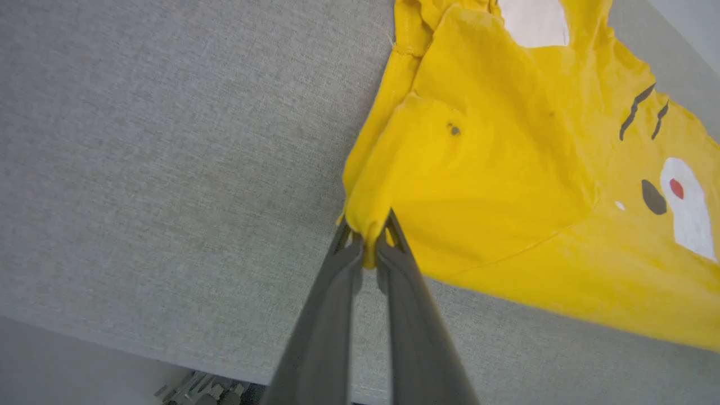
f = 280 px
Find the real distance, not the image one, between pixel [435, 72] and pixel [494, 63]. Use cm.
3.6 cm.
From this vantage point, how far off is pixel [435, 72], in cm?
16.3 cm.
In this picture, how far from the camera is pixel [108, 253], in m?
0.129 m.
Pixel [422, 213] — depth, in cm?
14.8 cm.
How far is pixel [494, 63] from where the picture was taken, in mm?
162 mm.
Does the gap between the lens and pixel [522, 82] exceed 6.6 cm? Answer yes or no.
Yes.
